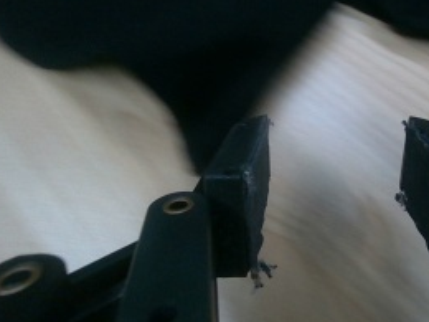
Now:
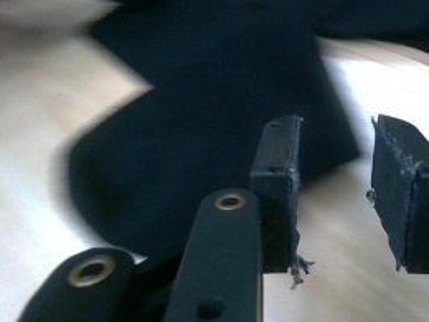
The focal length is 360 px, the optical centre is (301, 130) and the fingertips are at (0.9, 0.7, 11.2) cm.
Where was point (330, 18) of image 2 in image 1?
[407, 9]
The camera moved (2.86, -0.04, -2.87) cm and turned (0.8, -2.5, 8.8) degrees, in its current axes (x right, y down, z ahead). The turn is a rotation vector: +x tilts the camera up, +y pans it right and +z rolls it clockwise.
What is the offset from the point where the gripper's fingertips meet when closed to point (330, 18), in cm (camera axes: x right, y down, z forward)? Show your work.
Match in image 1: (407, 9)
Lens distortion: small
Corrected for the turn = (407, 9) rotated by (-0.8, 2.5, -8.8) degrees = (404, -3)
Disparity in x = 404 − 330 = 74 px
Pixels from centre = 404 − 301 = 103 px
Depth = (focal length × move right − pixels from centre × move ahead) ÷ disparity = (360 × 2.86 − 103 × (-2.87)) ÷ 74 = (1029.6 − (-295.61)) ÷ 74 = 1325.21 ÷ 74 = 17.9 cm
Right of the camera = (x − centre x) × depth ÷ focal length = (330 − 301) × 17.9 ÷ 360 = 1.4 cm
Down from the camera = (y − centre y) × depth ÷ focal length = (18 − 130) × 17.9 ÷ 360 = -5.6 cm
From the fingertips = (right, down, depth) − fingertips = (1.4, -5.6, 17.9) − (0.9, 0.7, 11.2) = (0.5, -6.3, 6.7) cm
Between the fingers? no
